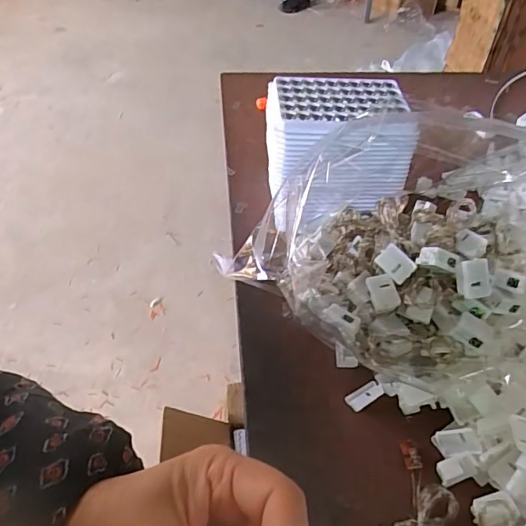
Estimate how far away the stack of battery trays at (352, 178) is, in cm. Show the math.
Endpoints: (284, 75), (284, 231)
Actual size ≈ 15.4 cm
Size in the image = 231 - 75 = 156 px
Focal length ≈ 490 px
Depth = focal length × actual size / size in the image = 490 × 15.4 / 156 = 48.4 cm
